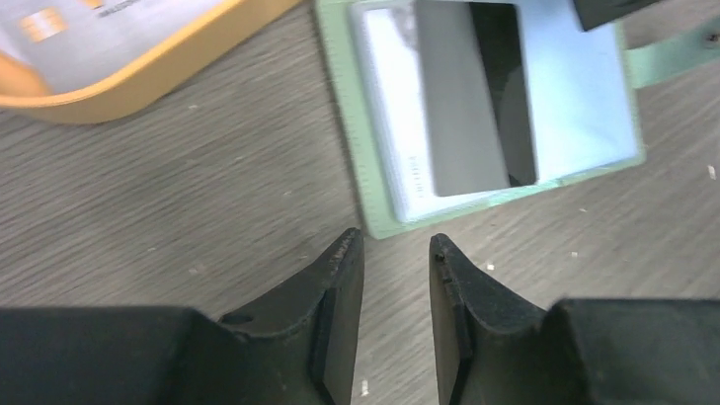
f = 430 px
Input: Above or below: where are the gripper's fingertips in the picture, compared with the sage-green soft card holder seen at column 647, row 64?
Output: below
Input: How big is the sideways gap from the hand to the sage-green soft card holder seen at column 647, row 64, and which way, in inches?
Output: 5.4 inches right
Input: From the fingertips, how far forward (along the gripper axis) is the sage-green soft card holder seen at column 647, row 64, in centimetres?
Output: about 12.0 centimetres
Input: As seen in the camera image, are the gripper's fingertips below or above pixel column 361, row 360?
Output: above
